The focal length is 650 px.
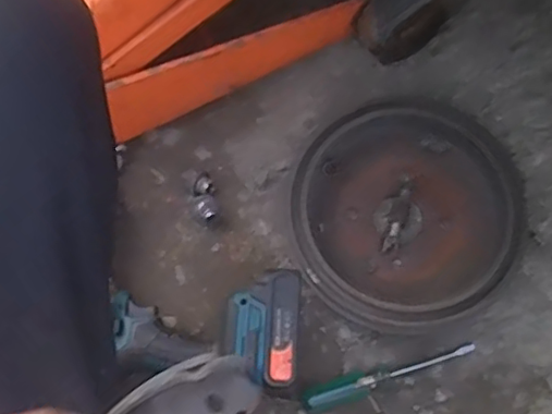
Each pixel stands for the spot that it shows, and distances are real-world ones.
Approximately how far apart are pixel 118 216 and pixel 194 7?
24.4cm

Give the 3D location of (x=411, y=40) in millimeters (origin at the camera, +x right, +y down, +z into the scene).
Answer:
(153, -189, 740)

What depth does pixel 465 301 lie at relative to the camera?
62.1 centimetres

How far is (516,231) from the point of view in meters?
0.64

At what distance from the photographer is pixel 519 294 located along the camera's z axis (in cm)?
67.5

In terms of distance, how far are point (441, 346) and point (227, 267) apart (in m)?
0.23

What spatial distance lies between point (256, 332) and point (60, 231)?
33.2cm

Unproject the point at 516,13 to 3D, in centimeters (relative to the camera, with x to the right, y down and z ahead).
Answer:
(28.4, -22.8, 76.6)

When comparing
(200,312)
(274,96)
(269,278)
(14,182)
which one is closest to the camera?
(14,182)

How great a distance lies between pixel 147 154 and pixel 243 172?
4.38 inches

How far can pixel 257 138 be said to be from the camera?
0.73m

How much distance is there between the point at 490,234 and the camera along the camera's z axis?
2.228 feet

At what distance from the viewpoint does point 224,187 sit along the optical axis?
0.72m

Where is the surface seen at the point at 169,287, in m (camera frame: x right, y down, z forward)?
(-0.110, 0.083, 0.675)

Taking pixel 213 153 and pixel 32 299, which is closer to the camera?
pixel 32 299

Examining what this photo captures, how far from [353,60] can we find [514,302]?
0.32 metres

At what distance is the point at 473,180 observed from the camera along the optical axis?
695mm

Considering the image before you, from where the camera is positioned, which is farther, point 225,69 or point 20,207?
point 225,69

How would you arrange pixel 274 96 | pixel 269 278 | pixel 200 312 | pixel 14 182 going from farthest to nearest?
pixel 274 96, pixel 200 312, pixel 269 278, pixel 14 182

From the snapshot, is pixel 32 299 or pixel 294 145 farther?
pixel 294 145

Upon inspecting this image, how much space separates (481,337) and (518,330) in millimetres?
38

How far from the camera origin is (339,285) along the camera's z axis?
623 mm

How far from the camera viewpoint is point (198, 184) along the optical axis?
693 millimetres
